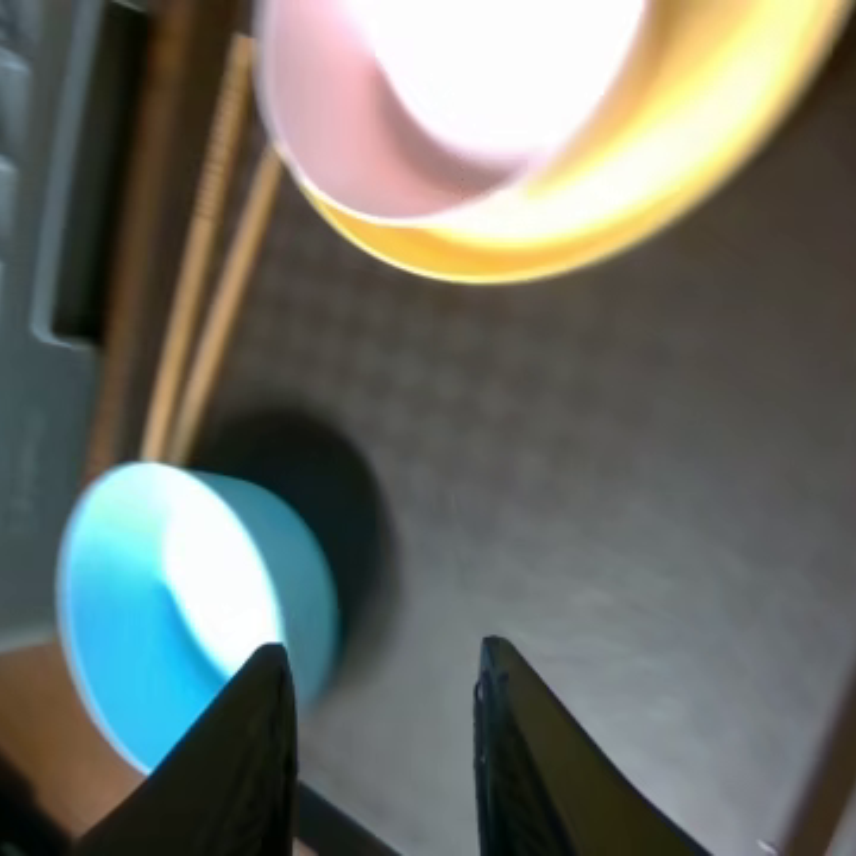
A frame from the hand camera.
> Would the blue bowl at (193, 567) remain out ahead of the end effector after it moves 50cm forward?
A) No
B) Yes
A
> gripper has to go right for the blue bowl?
A) Yes
B) No
B
